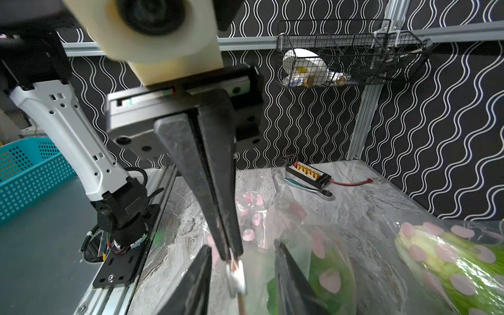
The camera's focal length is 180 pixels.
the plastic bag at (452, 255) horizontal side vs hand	right
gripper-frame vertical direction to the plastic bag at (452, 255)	down
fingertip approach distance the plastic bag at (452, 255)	13.0 cm
